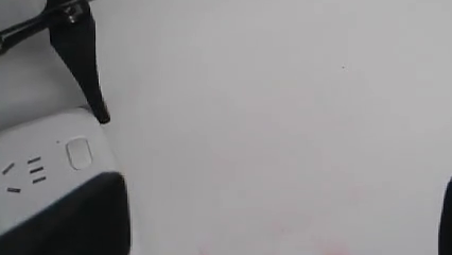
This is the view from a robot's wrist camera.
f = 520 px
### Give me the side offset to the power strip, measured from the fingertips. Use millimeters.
The side-to-side move that centers the gripper on the power strip is 141 mm left.

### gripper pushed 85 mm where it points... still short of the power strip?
yep

